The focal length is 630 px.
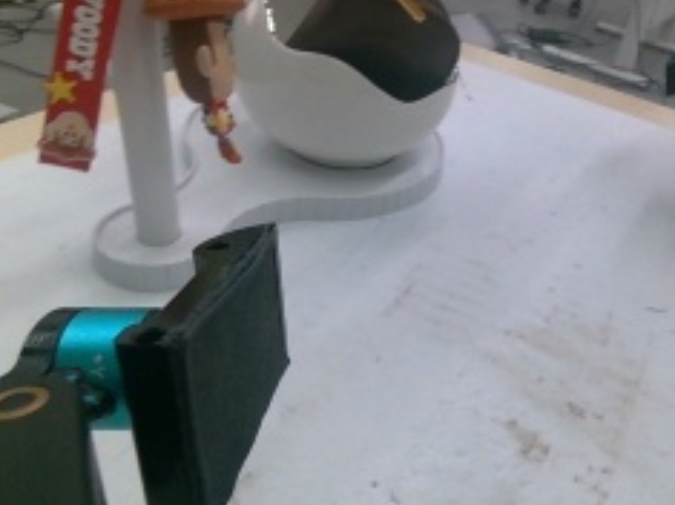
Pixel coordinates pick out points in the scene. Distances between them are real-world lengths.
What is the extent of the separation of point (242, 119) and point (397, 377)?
232 millimetres

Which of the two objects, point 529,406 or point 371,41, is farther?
point 371,41

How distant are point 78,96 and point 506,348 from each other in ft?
0.670

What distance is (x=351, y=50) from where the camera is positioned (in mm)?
322

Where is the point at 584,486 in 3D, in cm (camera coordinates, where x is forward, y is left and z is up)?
(22.8, -9.5, -9.0)

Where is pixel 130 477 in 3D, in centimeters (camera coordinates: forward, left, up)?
(22.7, 7.0, -7.8)

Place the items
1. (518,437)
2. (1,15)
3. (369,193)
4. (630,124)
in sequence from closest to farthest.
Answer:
(518,437)
(369,193)
(630,124)
(1,15)

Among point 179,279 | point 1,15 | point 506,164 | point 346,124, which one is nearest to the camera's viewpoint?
point 179,279

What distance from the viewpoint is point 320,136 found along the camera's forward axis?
35.1cm

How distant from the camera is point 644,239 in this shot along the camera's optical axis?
37.7 centimetres

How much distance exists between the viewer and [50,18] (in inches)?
93.20

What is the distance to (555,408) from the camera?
25.9 cm

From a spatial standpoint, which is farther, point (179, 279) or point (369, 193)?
point (369, 193)

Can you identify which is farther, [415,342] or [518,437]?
[415,342]

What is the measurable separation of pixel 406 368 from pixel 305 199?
125 mm

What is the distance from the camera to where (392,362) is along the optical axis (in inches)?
10.91

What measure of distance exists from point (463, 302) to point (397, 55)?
13.3 cm

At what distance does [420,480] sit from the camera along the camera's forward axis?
22.9 centimetres

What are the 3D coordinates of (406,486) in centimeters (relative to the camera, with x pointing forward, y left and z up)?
(22.6, -2.6, -8.6)

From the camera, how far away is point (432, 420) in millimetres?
251

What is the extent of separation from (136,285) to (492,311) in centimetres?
17.1

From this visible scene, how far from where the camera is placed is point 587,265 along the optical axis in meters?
0.349

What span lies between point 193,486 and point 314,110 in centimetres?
28.3
